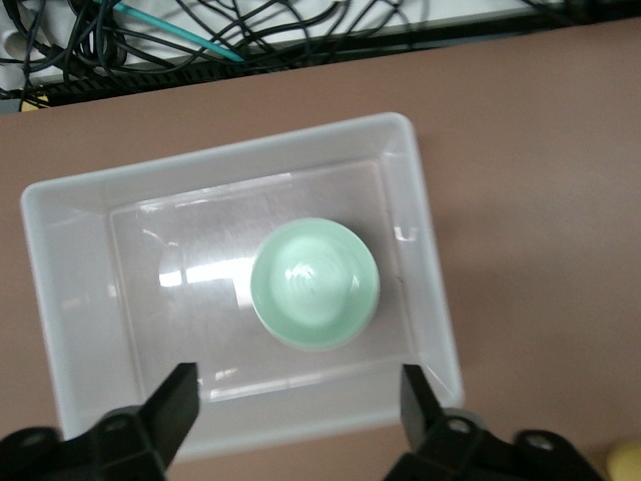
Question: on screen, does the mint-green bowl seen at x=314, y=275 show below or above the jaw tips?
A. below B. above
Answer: B. above

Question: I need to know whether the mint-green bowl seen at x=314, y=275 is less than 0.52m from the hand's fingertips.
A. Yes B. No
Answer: A. Yes

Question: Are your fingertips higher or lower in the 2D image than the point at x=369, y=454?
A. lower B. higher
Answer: B. higher

